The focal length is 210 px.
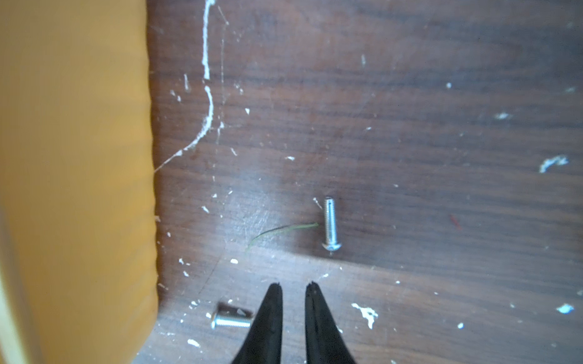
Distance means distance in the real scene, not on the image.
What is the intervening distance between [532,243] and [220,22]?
0.165 m

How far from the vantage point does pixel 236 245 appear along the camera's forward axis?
0.381ft

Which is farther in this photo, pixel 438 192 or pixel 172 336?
pixel 172 336

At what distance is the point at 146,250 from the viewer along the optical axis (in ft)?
0.376

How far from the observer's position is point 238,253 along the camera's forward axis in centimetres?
11.7

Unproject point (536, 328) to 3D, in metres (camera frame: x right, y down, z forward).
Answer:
(0.124, 0.069, 0.109)

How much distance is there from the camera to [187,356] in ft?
0.485

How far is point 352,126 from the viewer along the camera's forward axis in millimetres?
91

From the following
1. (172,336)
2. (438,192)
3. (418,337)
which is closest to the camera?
(438,192)

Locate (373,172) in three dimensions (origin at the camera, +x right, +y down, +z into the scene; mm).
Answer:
(37, -4, 96)

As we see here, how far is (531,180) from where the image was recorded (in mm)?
89

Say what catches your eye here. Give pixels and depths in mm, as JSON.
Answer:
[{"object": "table", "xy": [411, 125], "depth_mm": 89}]

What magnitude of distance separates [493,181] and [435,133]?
0.033m

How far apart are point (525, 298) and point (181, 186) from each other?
18.0 cm

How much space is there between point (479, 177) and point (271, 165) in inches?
3.59

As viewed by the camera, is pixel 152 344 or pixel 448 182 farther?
pixel 152 344

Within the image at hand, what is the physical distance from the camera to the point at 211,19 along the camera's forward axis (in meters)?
0.086

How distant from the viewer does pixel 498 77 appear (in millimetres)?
80
